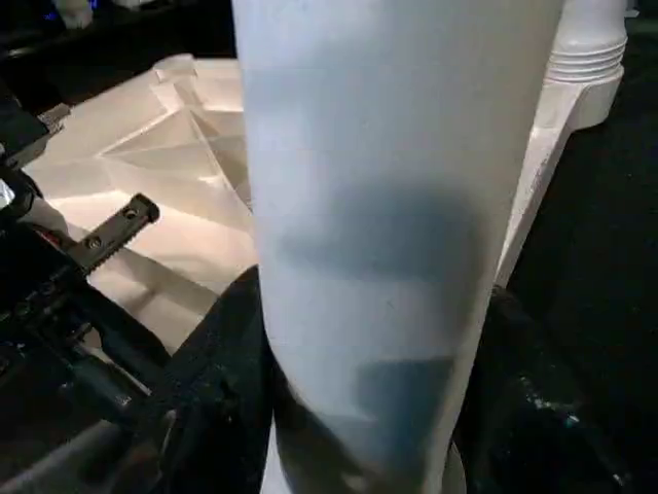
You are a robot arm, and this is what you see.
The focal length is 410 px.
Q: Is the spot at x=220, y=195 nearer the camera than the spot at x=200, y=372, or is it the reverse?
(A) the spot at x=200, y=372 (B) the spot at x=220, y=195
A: (A) the spot at x=200, y=372
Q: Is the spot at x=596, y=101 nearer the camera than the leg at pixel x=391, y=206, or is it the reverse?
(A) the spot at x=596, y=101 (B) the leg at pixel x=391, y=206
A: (B) the leg at pixel x=391, y=206
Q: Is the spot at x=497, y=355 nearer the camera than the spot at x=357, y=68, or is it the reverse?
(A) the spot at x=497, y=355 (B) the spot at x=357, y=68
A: (B) the spot at x=357, y=68
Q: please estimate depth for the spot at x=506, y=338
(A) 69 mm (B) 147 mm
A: (A) 69 mm
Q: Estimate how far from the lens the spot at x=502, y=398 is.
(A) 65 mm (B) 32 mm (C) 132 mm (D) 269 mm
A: (A) 65 mm
